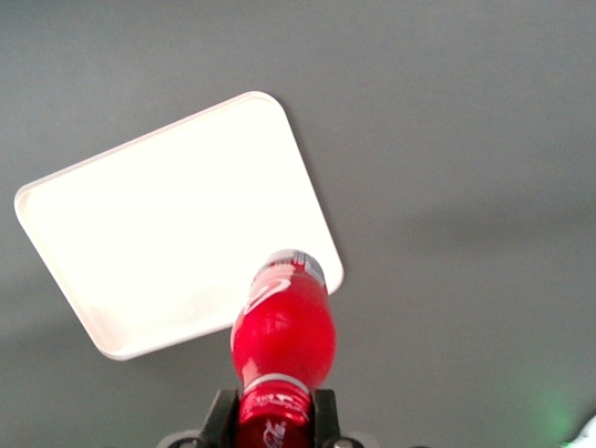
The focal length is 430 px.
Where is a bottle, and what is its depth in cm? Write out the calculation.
Position in the image: (283, 329)
Endpoints: (234, 364), (331, 364)
Apparent size = 331 - 234 = 97 px
Real size ≈ 4.6 cm
Depth = focal length * real size / apparent size = 430 * 4.6 / 97 = 20.4 cm
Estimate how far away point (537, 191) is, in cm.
51.2
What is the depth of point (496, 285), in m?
0.557
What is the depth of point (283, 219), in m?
0.534
